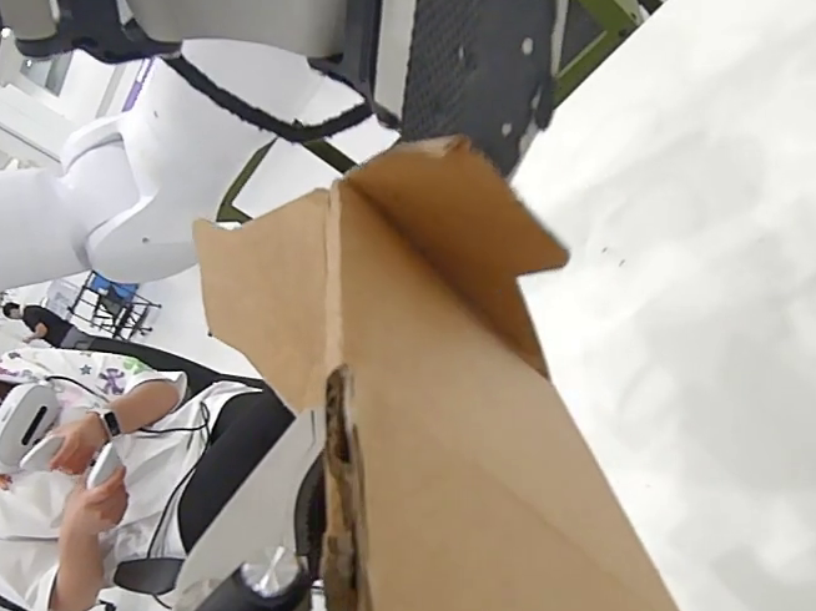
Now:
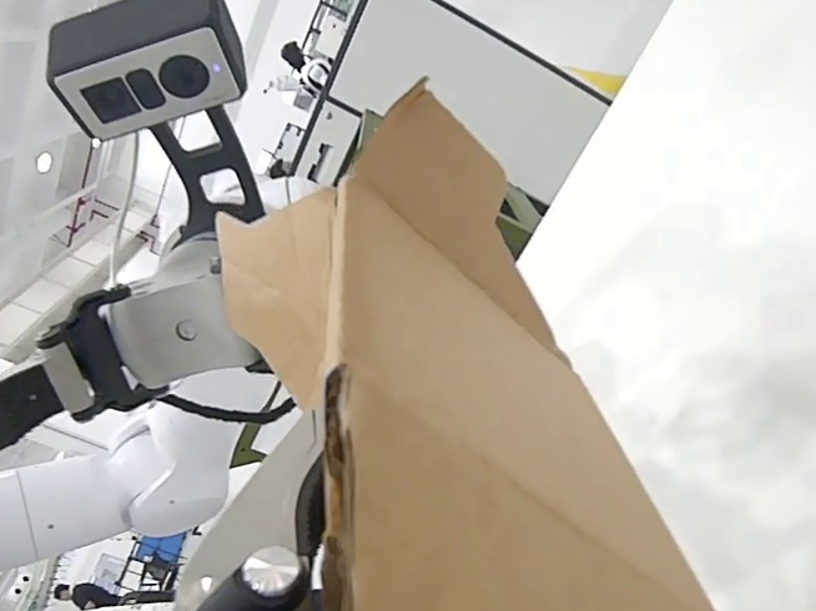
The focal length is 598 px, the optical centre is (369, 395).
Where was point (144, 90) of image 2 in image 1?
out of view
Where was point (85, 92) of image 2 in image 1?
out of view
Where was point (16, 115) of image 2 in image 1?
out of view
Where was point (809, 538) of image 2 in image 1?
out of view
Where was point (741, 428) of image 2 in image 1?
out of view
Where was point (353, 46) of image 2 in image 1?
out of view
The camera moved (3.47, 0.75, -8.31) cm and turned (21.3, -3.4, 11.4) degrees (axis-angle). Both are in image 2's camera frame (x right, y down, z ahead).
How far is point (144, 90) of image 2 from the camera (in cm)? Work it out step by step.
Same point in image 1: out of view, so can't triangulate
Depth by eye ≈ 21.4 cm
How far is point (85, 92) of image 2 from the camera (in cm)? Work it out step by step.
Same point in image 1: out of view, so can't triangulate
Depth by eye ≈ 21.0 cm
